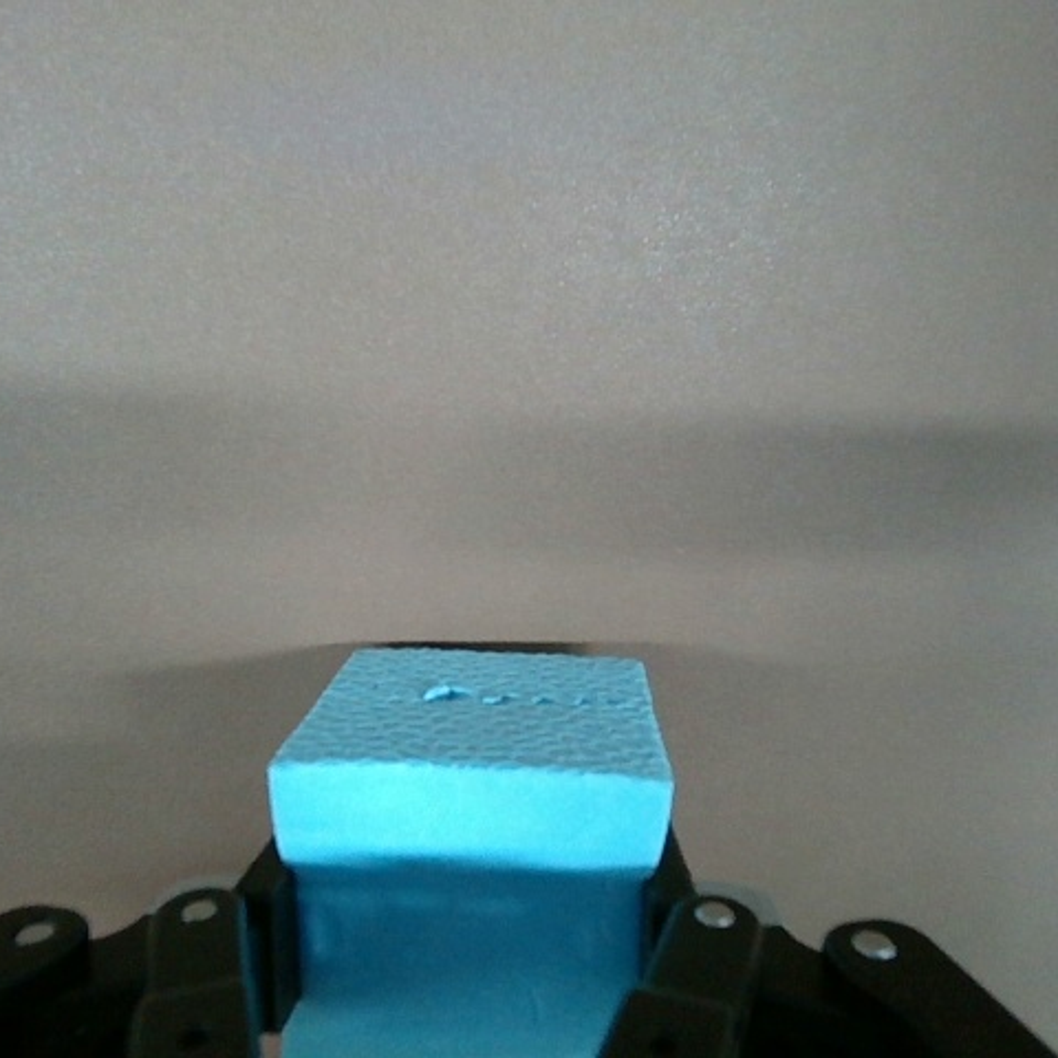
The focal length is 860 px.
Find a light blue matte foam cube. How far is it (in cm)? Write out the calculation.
Location: (472, 803)
Opposite edges: (281, 854), (660, 854)
Span in the image = 660 - 281 = 379 px
Actual span ≈ 5.7 cm
Depth = focal length × actual span / span in the image = 860 × 5.7 / 379 = 12.9 cm
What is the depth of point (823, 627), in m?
0.203
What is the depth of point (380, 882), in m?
0.128
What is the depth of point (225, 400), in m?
0.168
